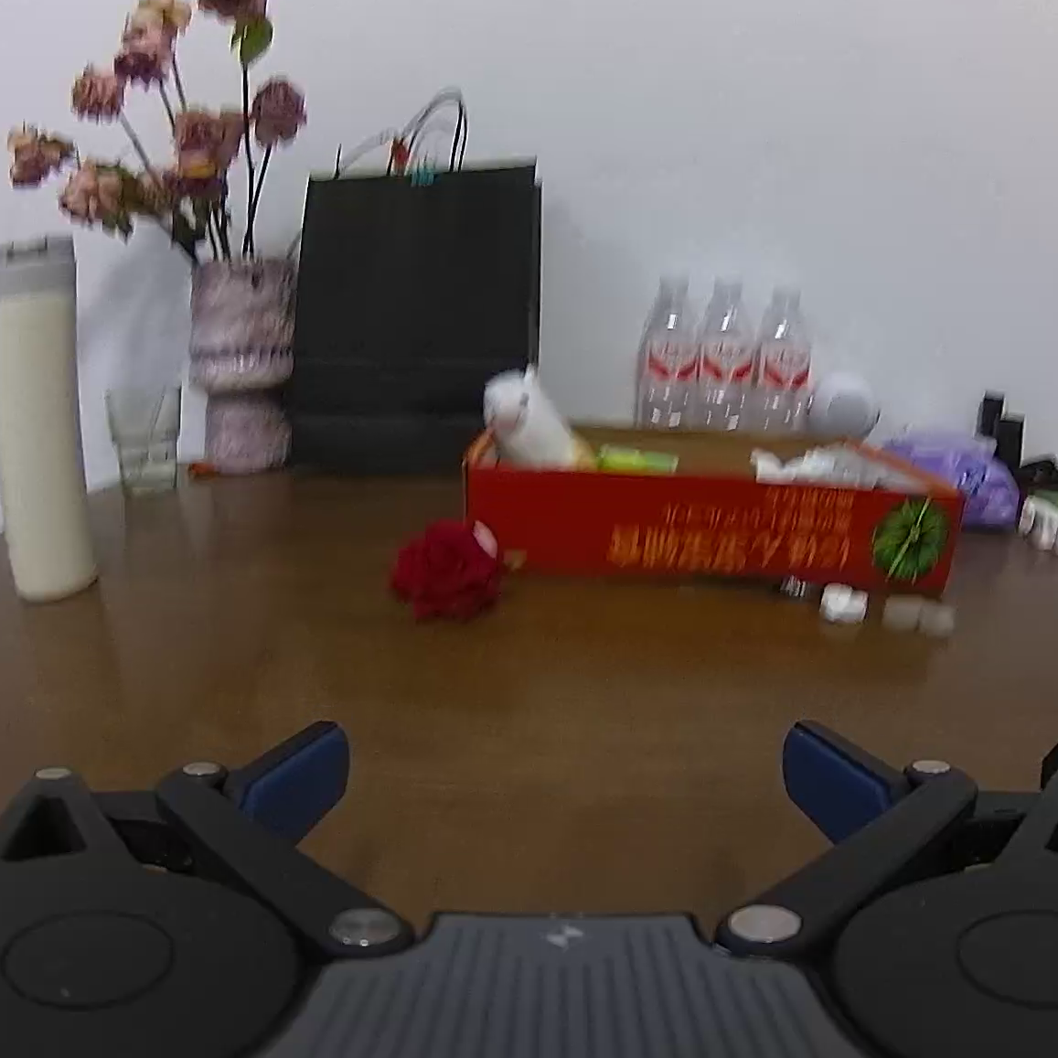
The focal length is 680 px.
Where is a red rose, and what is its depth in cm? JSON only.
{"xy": [445, 571], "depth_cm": 34.0}
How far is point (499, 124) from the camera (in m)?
0.658
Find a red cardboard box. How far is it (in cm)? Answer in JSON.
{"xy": [705, 518], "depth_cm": 39.5}
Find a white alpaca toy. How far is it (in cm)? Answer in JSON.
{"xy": [522, 418], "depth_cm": 48.3}
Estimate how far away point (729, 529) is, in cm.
39.8
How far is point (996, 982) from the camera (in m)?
0.044
